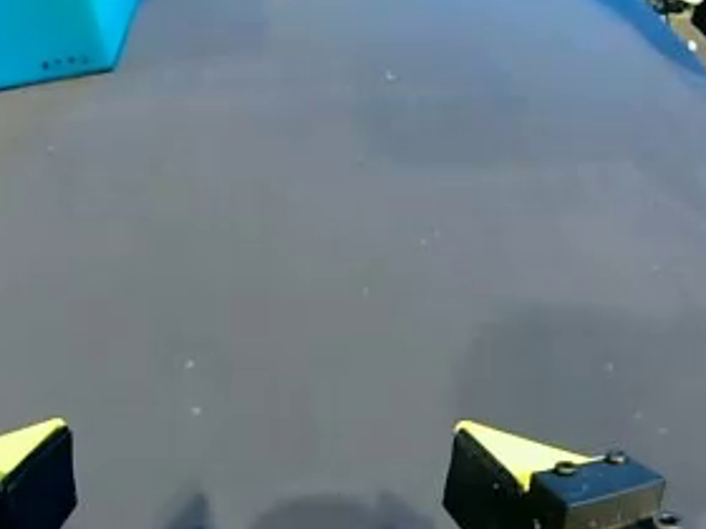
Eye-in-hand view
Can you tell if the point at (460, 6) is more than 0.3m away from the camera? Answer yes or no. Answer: yes
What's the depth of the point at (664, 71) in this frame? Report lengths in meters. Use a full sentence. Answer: The estimated depth of the point at (664, 71) from the camera is 0.474m.
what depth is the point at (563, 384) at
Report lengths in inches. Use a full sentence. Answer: The distance between the lens and the point at (563, 384) is 11.1in.
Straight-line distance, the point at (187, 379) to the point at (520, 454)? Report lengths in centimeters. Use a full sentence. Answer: The actual distance between the point at (187, 379) and the point at (520, 454) is close to 21.6cm.
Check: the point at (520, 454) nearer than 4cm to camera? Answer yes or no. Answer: no
